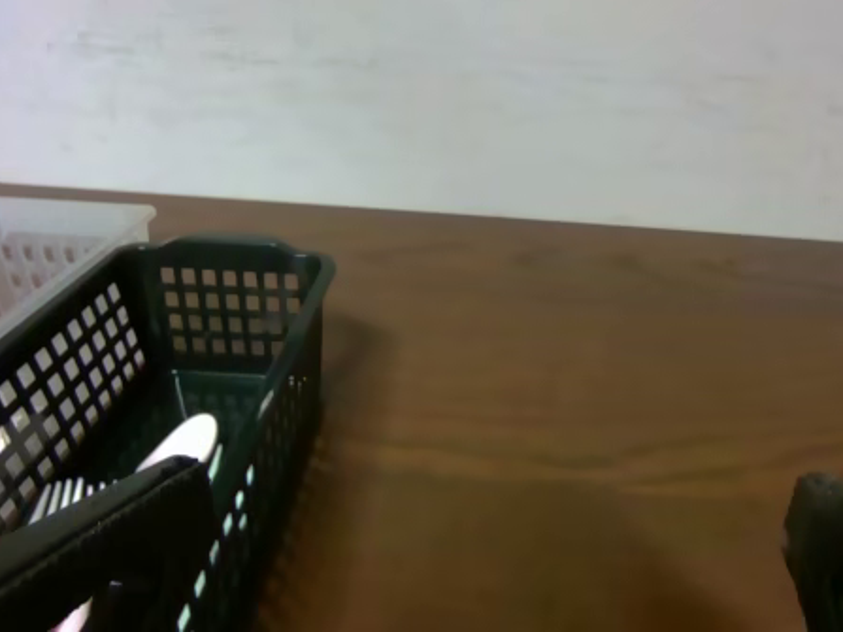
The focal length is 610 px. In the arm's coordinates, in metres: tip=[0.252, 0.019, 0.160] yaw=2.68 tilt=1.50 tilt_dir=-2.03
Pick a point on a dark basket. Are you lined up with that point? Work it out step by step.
Dark basket: pixel (174, 338)
Going straight down, the gripper lands: below the picture
Error right in the picture: about -0.195 m
Error up in the picture: about 0.240 m
Picture right, in the arm's axes = (cos(yaw), sin(yaw)) = (cos(2.68), sin(2.68)) = (-0.895, 0.445)
Picture up, in the arm's axes = (-sin(yaw), cos(yaw)) = (-0.445, -0.895)
Move = error right * picture right + error up * picture up = -0.195 * (-0.895, 0.445) + 0.240 * (-0.445, -0.895) = (0.068, -0.302) m
New position = tip + move = (0.252, 0.019) + (0.068, -0.302) = (0.320, -0.283) m
Length of the move = sqrt(0.068^2 + (-0.302)^2) = 0.310 m
Lined up (within 0.02 m)? 0.310 >= 0.02, so no
